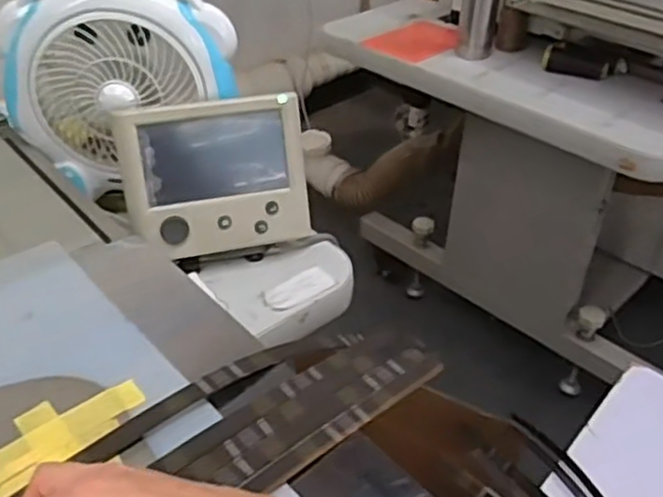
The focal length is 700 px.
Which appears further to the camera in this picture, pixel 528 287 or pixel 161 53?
pixel 528 287

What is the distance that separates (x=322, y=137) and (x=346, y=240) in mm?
314

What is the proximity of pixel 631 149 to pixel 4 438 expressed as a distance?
956 mm

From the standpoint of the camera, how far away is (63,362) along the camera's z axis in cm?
52.3

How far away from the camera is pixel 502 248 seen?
162.1 cm

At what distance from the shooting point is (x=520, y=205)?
1.523 metres

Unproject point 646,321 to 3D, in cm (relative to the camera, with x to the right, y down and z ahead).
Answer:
(82.8, 19.3, 183.0)

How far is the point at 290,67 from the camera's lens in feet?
7.671

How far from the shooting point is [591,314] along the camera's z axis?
1.531 m

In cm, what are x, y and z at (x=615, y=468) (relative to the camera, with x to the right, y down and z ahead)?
(35.0, 27.1, 85.8)

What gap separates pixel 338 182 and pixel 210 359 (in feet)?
4.983

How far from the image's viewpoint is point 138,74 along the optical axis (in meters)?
0.758

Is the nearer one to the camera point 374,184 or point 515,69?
point 515,69

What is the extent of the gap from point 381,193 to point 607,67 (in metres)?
0.823

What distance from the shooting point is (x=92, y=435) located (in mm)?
465

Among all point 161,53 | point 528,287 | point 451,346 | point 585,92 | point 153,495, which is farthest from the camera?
point 451,346

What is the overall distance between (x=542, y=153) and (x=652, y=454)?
694 mm

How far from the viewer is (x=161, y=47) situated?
749 millimetres

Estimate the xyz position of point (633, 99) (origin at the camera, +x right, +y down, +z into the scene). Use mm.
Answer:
(541, -267, 1248)

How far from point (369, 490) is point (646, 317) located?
5.257 ft

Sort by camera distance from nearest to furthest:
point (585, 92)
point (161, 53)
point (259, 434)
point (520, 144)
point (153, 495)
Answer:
point (153, 495)
point (259, 434)
point (161, 53)
point (585, 92)
point (520, 144)

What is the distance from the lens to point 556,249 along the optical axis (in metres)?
1.507

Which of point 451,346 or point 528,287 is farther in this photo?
point 451,346
